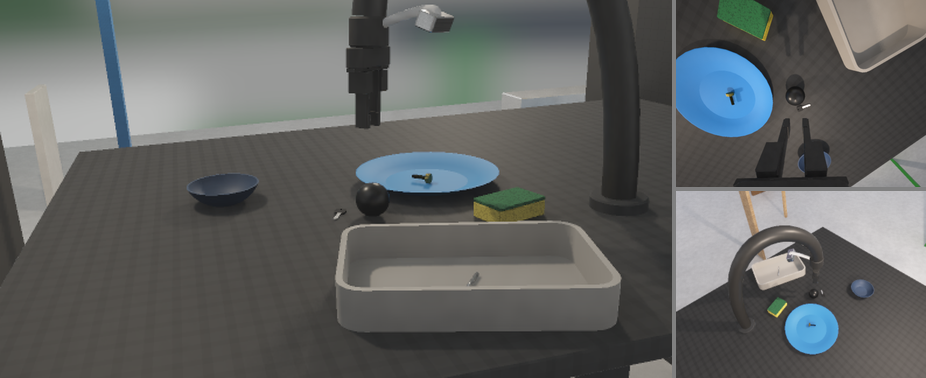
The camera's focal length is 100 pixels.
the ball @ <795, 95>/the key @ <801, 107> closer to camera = The ball
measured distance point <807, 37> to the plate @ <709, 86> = 30.8 centimeters
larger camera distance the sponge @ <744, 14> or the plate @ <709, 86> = The plate
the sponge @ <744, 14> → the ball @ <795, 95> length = 21.0 centimeters
